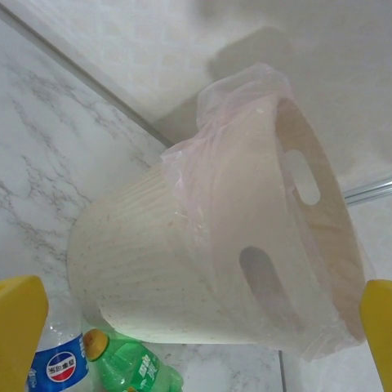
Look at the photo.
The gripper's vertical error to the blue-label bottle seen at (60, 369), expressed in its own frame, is 22 centimeters down.
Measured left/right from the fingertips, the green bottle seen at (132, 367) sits 8 centimeters left.
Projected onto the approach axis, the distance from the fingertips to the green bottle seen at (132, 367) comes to 15 centimeters.
